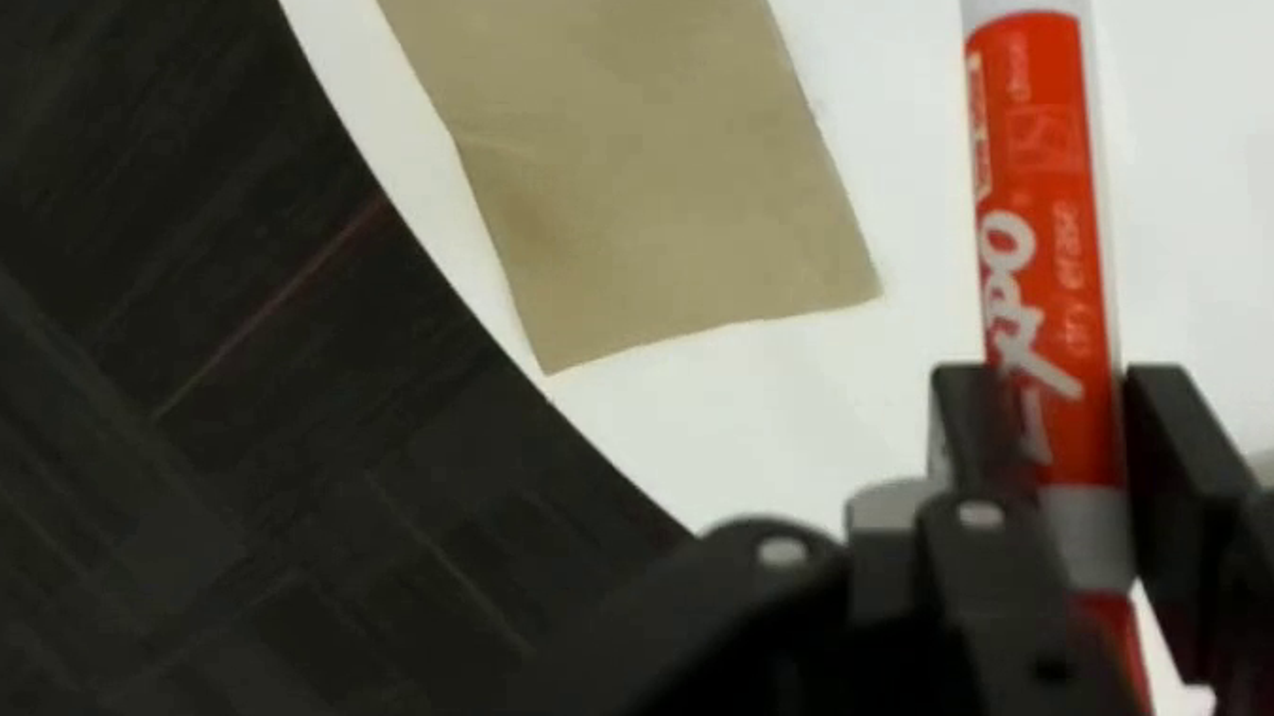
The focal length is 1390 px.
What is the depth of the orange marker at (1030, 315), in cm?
16.2
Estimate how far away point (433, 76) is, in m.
0.36
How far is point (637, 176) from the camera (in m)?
0.35
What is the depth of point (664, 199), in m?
0.35
